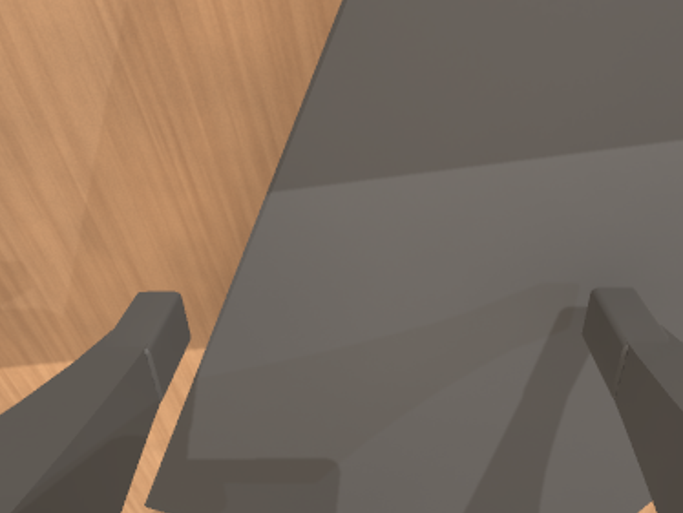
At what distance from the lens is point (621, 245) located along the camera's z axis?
102 mm

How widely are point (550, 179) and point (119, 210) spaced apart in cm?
15.3

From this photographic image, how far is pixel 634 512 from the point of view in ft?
0.480

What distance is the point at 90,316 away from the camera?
22.6 centimetres

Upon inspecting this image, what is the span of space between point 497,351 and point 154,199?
0.130 m

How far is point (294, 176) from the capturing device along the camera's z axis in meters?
0.101

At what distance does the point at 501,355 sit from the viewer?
12.0 cm

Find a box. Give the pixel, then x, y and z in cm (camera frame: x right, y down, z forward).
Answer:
(579, 134), at (4.1, -2.1, 9.0)

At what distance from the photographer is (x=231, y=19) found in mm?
156

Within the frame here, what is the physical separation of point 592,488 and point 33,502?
0.131 meters

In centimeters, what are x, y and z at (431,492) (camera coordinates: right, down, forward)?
(2.5, 6.3, 14.9)

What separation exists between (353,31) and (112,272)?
160 mm

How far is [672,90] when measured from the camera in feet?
0.277

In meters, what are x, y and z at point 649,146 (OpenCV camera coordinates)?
(0.054, -0.019, 0.090)

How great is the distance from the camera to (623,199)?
96mm
